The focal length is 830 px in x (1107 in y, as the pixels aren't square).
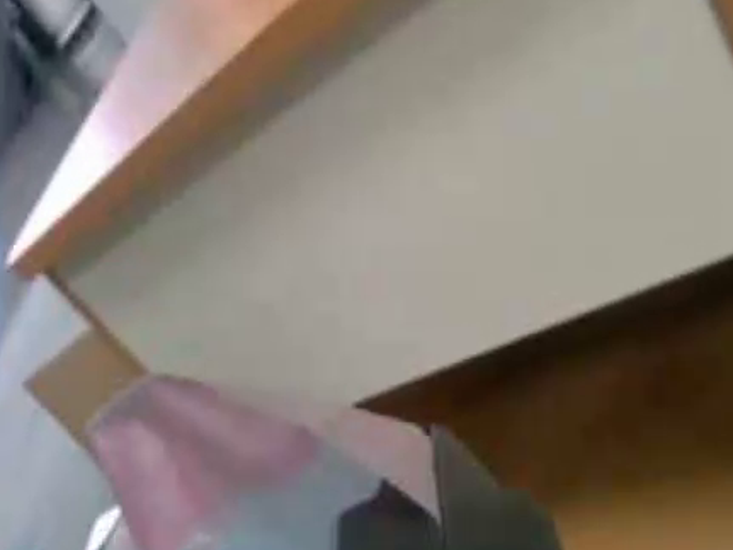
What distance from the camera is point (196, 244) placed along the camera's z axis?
438 millimetres

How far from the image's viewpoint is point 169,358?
0.508 meters

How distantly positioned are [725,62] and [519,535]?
219 mm

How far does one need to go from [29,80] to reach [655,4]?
586.5 centimetres

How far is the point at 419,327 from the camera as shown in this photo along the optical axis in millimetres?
434

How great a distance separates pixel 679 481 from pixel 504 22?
0.347 meters

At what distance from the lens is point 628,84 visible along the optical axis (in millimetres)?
314

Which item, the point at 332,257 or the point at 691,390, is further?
the point at 691,390

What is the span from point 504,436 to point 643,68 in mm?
426

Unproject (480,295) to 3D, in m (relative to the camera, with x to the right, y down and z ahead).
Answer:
(0.056, 0.008, 0.407)

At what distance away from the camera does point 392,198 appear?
38.5 centimetres

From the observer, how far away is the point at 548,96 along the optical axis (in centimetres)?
32.7

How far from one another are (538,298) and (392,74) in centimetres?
11.4

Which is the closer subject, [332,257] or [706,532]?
[332,257]

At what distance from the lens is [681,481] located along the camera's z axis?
56.2cm

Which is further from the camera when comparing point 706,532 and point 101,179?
point 706,532

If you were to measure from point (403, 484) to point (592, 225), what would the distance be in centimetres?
24.6

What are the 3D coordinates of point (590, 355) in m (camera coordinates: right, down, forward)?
(0.186, 0.051, 0.685)

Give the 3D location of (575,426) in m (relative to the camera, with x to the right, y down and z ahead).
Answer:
(0.167, 0.091, 0.655)

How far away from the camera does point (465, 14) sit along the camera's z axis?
317mm

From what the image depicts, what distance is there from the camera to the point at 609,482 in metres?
0.603
